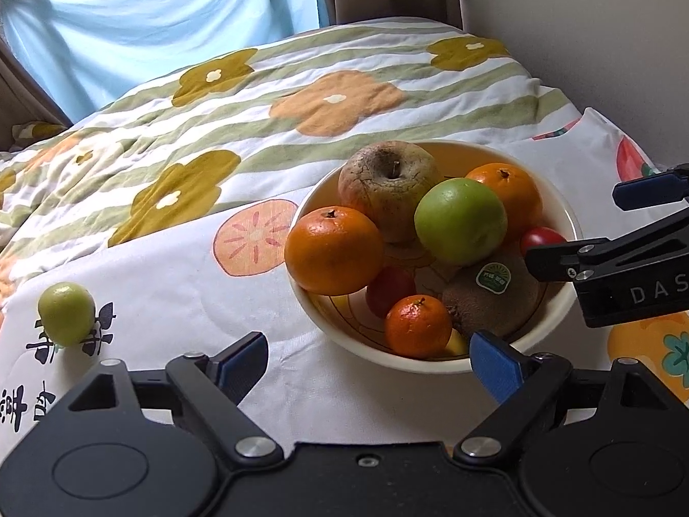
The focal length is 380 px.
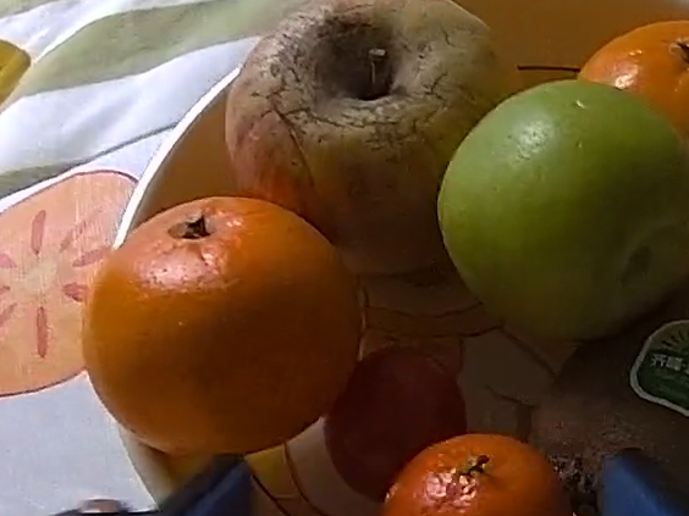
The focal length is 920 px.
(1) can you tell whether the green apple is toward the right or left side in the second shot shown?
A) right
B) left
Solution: A) right
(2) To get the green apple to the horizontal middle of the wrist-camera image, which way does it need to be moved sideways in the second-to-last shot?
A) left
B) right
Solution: A) left
